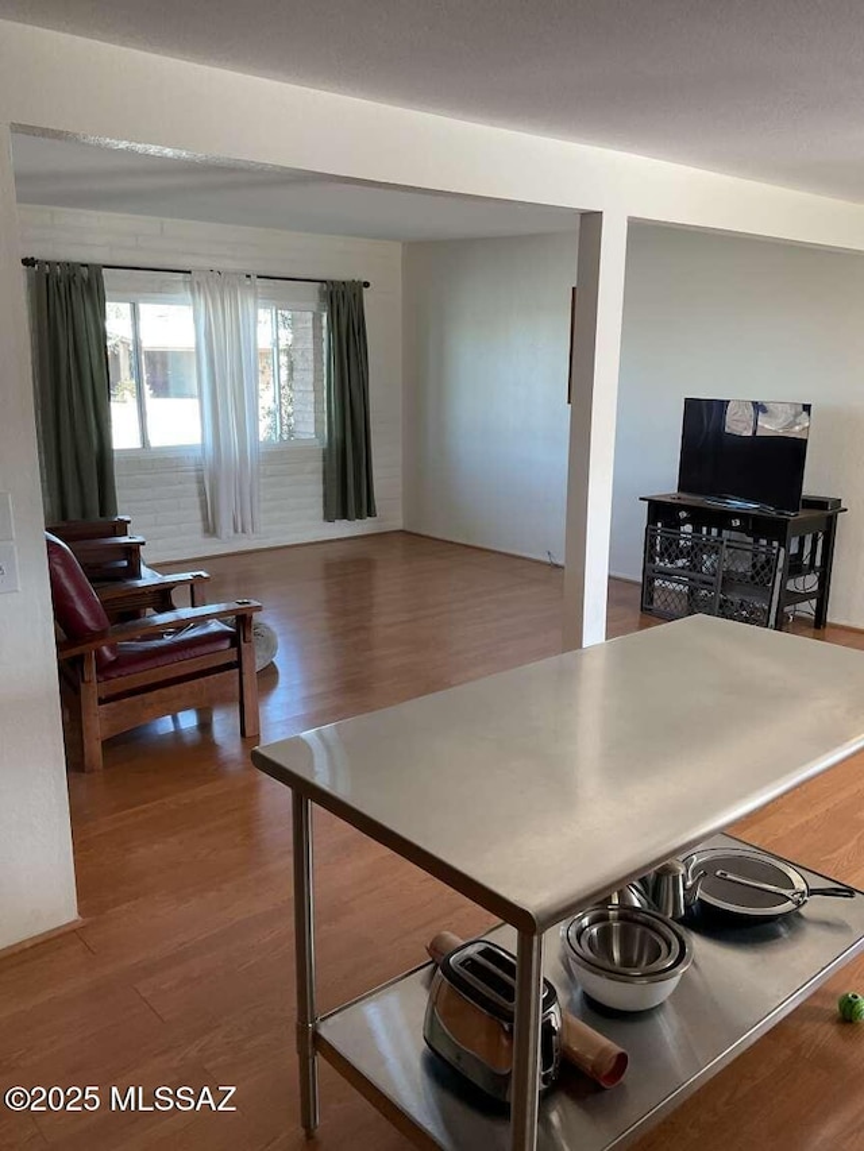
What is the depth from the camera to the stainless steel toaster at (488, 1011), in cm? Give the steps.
Edge pixels: (492, 941), (493, 1101)
True size parallel to the image plane ≈ 28.0 cm
Size in the image = √((493 − 492)² + (1101 − 941)²) = 160 px
Focal length ≈ 920 px
Distance = focal length × true size ÷ size in the image = 920 × 28.0 ÷ 160 = 161.0 cm
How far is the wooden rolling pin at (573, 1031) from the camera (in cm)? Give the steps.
Edge pixels: (434, 936), (623, 1077)
True size parallel to the image plane ≈ 40.4 cm
Size in the image = √((623 − 434)² + (1077 − 936)²) = 236 px
Distance = focal length × true size ÷ size in the image = 920 × 40.4 ÷ 236 = 157.5 cm
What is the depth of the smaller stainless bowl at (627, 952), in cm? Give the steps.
Edge pixels: (563, 955), (692, 955)
True size parallel to the image plane ≈ 24.7 cm
Size in the image = 692 − 563 = 129 px
Distance = focal length × true size ÷ size in the image = 920 × 24.7 ÷ 129 = 176.2 cm
